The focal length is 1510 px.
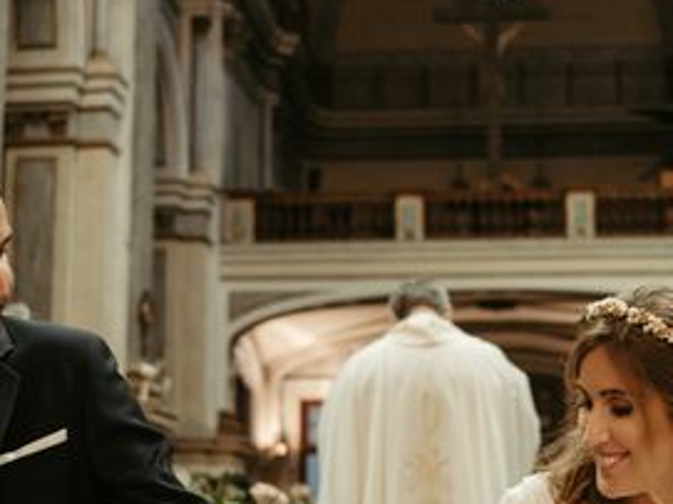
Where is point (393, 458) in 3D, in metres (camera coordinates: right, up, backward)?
(0.23, -0.81, -5.93)

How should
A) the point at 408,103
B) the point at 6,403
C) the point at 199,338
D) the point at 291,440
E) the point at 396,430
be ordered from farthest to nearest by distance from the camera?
the point at 408,103, the point at 291,440, the point at 199,338, the point at 396,430, the point at 6,403

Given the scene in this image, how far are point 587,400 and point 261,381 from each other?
23046 mm

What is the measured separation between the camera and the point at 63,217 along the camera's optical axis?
1581cm

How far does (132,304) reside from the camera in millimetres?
16872

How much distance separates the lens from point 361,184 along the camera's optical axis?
3081cm

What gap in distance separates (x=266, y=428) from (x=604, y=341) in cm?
2386

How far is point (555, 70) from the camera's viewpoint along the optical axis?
31.4 meters

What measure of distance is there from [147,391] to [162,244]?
4.97 metres

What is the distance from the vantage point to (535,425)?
610 cm

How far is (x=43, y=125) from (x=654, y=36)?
18501 mm

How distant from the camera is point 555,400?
92.9 ft

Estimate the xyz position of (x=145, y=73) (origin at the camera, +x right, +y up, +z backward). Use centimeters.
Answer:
(-223, 207, -1770)

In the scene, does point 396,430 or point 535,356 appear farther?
point 535,356

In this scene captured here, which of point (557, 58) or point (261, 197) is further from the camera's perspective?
point (557, 58)

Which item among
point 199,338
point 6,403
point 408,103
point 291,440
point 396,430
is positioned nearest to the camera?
point 6,403

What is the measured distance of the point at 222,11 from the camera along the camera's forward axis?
2172 cm

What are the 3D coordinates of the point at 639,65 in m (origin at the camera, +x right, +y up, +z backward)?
(6.13, 3.74, -31.28)

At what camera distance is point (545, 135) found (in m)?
31.0

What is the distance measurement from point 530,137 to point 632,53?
270 cm

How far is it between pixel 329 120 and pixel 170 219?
1054 cm

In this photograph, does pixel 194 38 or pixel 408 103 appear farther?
pixel 408 103

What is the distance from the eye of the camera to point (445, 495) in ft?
19.4
